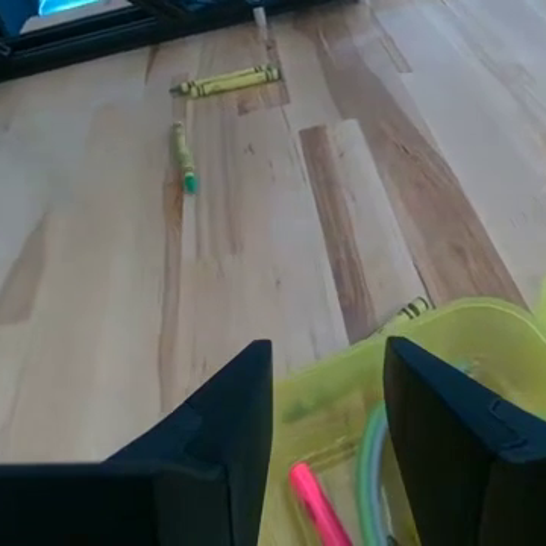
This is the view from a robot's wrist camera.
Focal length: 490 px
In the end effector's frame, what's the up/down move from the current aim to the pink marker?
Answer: That's 9.0 cm down, gripper frame.
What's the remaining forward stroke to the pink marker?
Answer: Looks like 5.6 cm.
